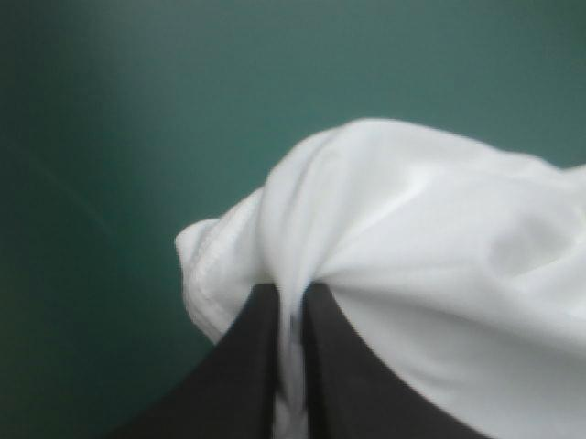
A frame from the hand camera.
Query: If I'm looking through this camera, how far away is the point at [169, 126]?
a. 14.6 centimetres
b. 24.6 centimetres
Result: b
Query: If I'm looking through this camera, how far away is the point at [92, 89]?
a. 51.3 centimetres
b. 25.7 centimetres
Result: b
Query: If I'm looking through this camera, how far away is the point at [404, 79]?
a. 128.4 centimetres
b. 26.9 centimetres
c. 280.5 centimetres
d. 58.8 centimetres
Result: b
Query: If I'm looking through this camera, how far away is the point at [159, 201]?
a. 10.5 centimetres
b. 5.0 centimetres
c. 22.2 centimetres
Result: c
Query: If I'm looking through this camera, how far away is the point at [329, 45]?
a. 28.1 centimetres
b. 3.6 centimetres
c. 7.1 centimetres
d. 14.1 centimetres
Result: a
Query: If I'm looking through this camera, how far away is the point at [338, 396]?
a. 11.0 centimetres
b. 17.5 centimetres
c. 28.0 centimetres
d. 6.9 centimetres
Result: d
